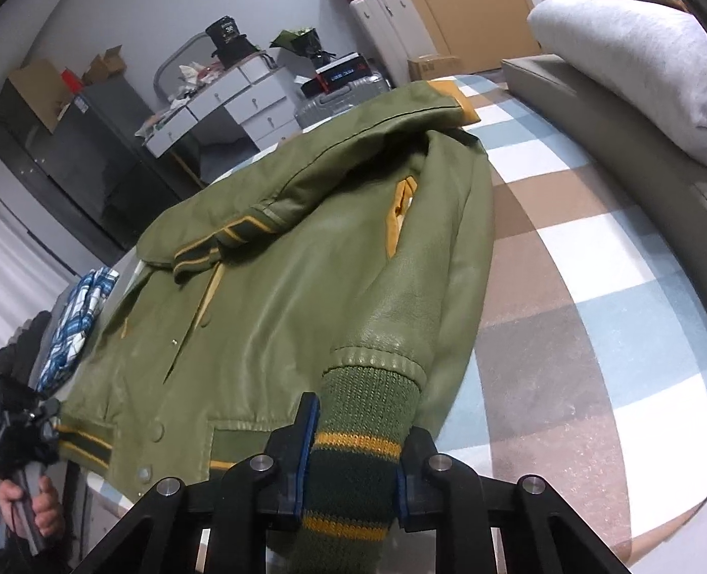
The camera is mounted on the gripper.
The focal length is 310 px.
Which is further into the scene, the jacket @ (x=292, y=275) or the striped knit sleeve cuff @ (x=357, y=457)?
jacket
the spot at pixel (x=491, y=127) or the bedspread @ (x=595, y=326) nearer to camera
bedspread @ (x=595, y=326)
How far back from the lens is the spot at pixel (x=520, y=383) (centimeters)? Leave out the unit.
13.0
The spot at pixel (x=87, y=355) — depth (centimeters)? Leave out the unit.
33.0
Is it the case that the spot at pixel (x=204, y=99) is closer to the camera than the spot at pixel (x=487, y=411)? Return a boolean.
false
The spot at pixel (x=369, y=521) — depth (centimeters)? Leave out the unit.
7.0
